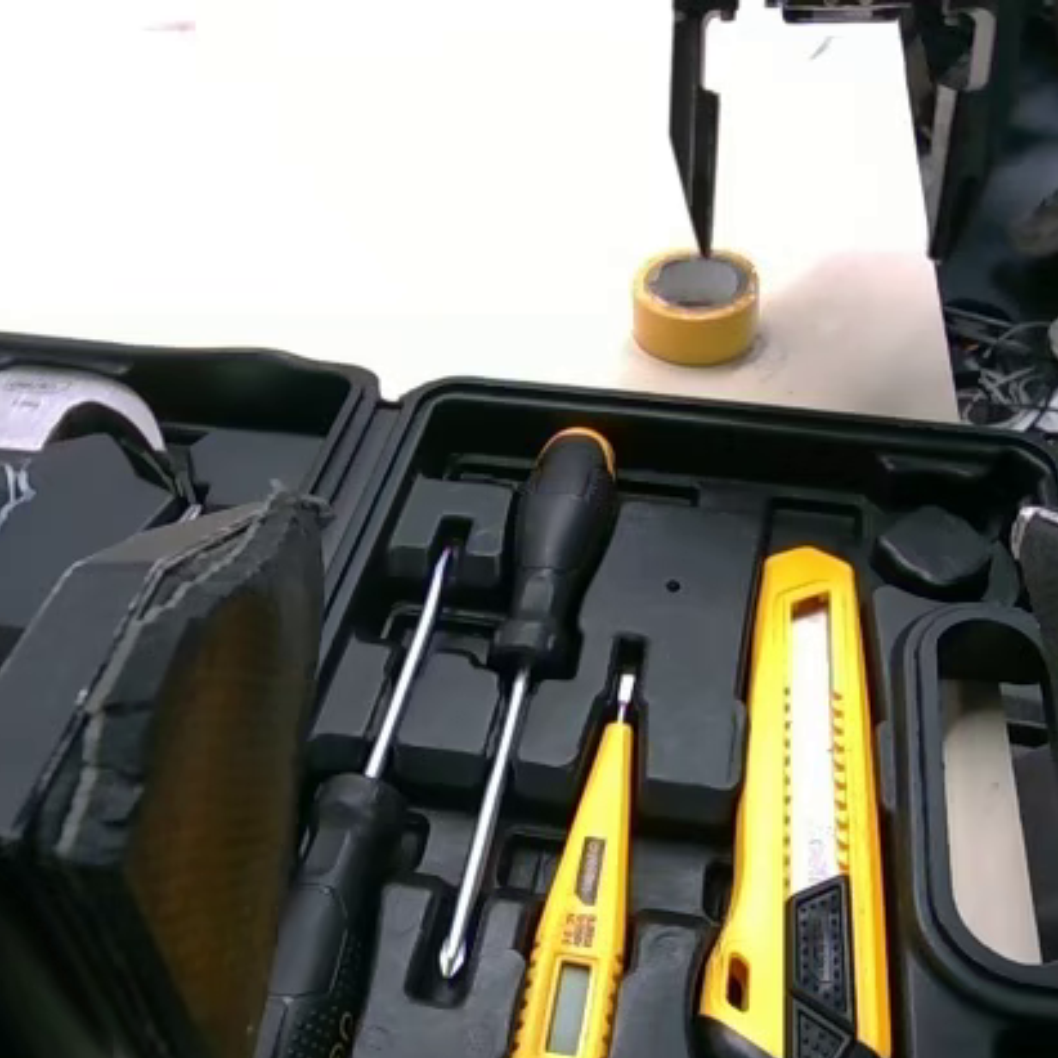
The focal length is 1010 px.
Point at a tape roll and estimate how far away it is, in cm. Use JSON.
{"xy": [696, 302], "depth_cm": 35.8}
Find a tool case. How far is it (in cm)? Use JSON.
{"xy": [9, 1002], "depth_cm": 5.9}
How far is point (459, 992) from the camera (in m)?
0.198
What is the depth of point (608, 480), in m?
0.283
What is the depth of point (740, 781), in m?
0.221
